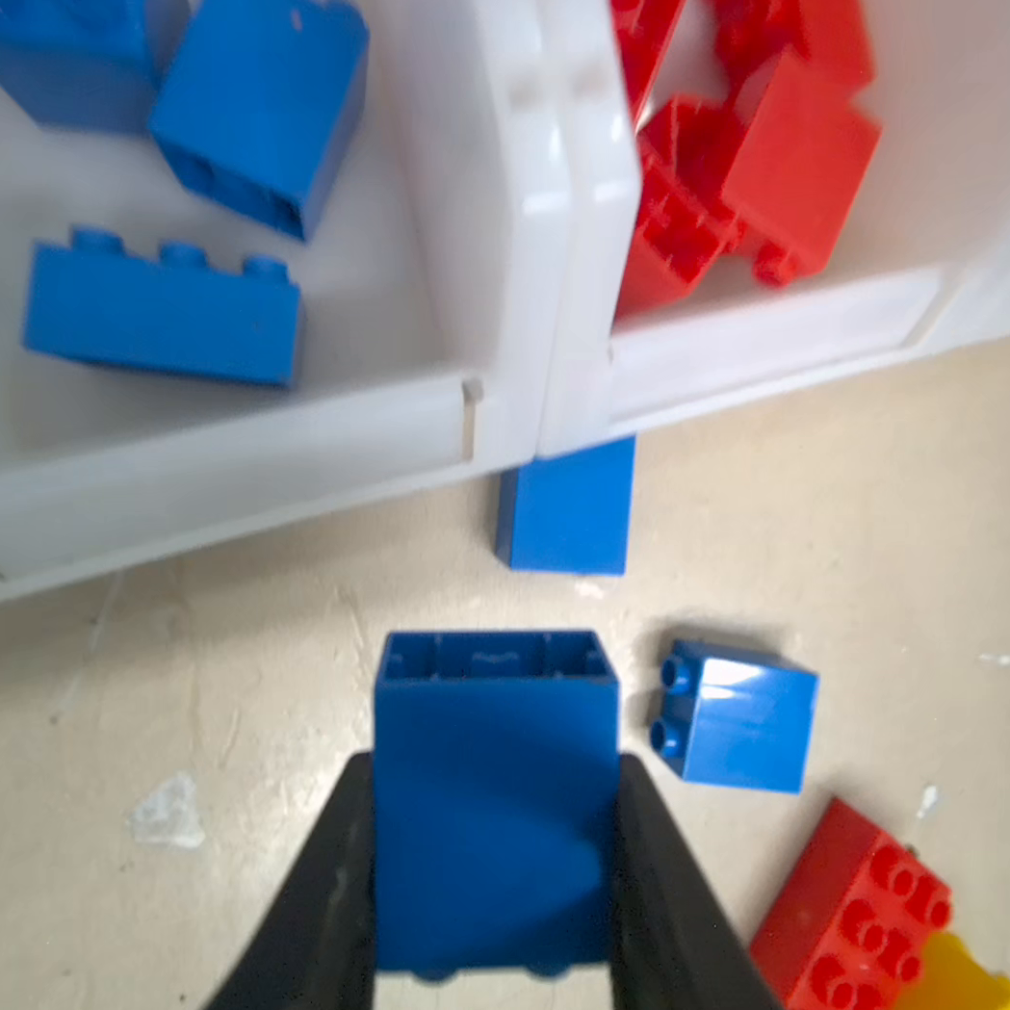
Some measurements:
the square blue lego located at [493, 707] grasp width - 30 mm.
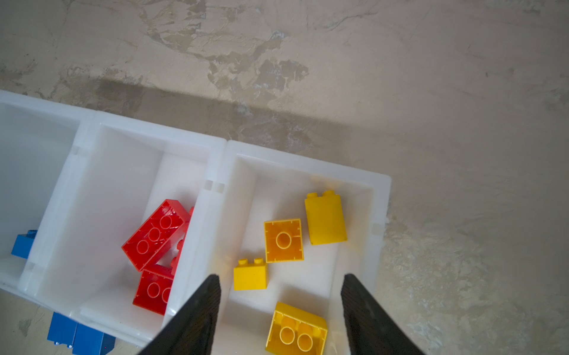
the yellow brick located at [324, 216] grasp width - 31 mm.
